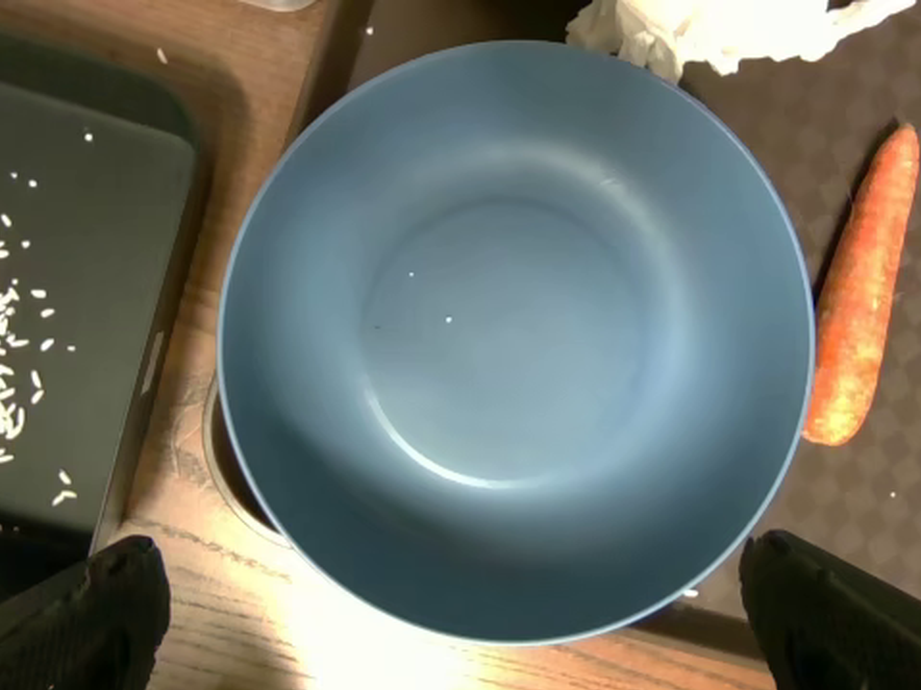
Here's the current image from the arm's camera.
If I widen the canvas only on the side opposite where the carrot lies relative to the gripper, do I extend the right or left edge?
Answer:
left
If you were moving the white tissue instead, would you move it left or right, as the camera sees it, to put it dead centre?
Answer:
left
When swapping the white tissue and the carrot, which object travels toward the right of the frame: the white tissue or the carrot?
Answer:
the white tissue
